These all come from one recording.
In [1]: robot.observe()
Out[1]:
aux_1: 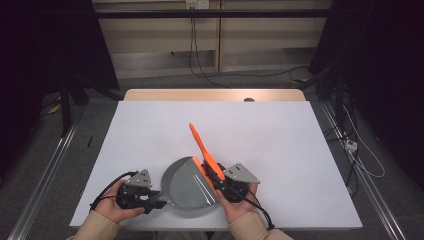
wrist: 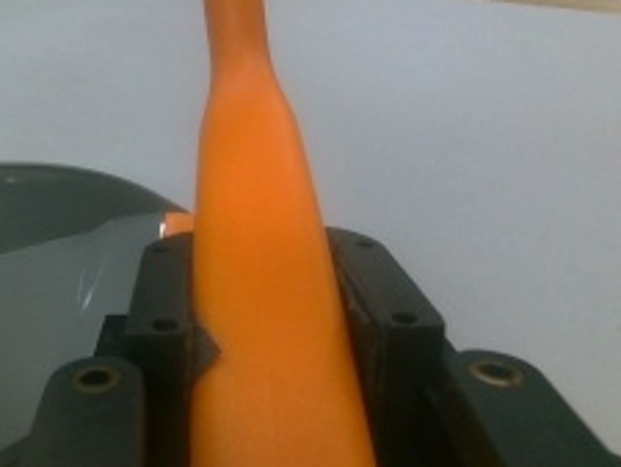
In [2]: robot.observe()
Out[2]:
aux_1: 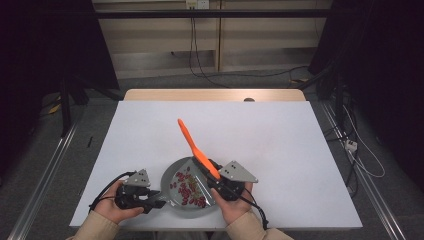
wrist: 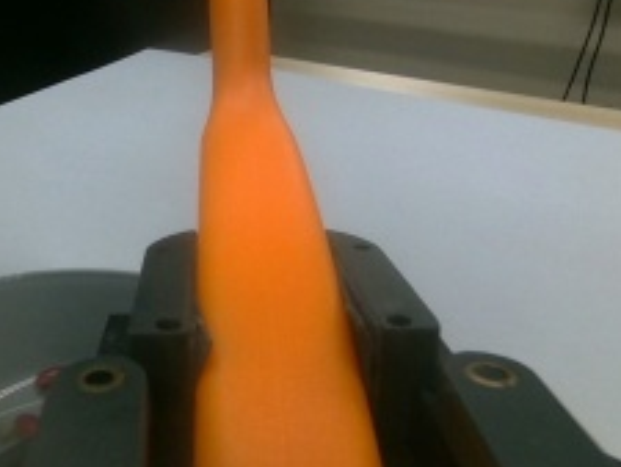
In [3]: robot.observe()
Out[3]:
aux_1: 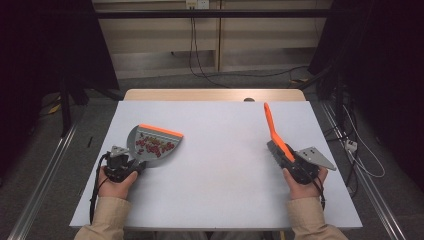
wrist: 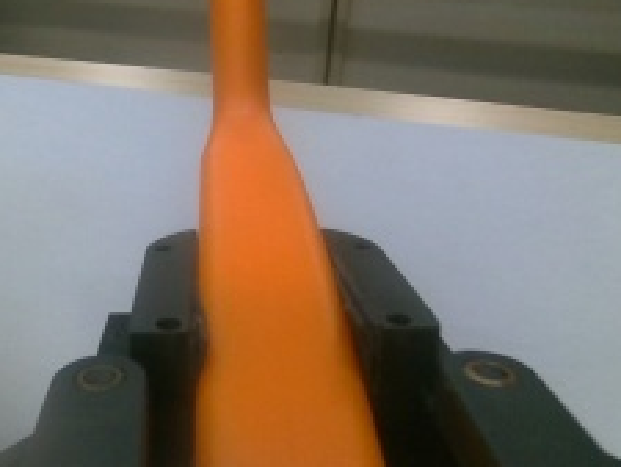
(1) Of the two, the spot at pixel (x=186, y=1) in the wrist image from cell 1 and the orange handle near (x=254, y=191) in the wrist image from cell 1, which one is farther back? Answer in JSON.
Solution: {"answer": "spot at pixel (x=186, y=1) in the wrist image from cell 1"}
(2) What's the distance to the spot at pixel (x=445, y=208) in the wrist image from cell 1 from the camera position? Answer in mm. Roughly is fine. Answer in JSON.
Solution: {"answer_mm": 223}
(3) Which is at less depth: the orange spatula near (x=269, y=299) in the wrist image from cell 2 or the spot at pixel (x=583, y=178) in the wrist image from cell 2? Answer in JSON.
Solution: {"answer": "orange spatula near (x=269, y=299) in the wrist image from cell 2"}
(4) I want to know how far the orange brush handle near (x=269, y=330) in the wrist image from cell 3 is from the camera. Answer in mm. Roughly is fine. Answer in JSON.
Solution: {"answer_mm": 85}
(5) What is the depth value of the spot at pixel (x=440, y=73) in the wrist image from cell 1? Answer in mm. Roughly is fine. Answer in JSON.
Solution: {"answer_mm": 312}
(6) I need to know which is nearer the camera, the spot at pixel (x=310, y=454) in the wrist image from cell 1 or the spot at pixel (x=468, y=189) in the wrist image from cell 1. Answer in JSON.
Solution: {"answer": "spot at pixel (x=310, y=454) in the wrist image from cell 1"}
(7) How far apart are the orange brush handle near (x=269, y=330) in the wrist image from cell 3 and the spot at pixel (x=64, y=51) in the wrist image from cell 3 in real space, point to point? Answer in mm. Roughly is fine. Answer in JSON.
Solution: {"answer_mm": 1600}
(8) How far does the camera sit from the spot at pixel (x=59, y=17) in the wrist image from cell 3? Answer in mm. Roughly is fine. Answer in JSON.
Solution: {"answer_mm": 1429}
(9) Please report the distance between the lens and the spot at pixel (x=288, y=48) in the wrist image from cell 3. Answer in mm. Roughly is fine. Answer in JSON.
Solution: {"answer_mm": 1465}
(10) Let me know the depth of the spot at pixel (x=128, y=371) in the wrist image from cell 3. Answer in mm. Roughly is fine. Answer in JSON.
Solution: {"answer_mm": 69}
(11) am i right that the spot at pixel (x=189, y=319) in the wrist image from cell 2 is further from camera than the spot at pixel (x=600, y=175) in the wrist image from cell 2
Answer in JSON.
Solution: {"answer": false}
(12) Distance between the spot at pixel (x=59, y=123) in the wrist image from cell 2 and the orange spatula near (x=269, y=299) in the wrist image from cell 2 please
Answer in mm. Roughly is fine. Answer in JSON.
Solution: {"answer_mm": 368}
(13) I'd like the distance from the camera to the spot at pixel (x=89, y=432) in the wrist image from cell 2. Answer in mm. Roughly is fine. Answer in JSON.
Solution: {"answer_mm": 58}
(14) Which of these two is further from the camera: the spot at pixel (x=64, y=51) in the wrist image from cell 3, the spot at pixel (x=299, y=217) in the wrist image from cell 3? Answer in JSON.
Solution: {"answer": "spot at pixel (x=64, y=51) in the wrist image from cell 3"}
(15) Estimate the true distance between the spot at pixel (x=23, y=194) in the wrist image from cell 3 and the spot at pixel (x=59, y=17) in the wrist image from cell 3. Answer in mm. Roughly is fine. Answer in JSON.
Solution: {"answer_mm": 1352}
